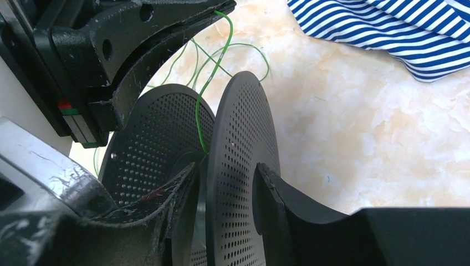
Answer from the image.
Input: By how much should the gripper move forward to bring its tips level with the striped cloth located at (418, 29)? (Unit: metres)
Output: The approach depth from the fingertips to the striped cloth located at (418, 29) is about 0.15 m.
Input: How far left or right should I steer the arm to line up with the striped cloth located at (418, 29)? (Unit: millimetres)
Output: Taken left-right from the claw, the striped cloth located at (418, 29) is located 189 mm to the right.
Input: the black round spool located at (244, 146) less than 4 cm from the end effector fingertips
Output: Yep.
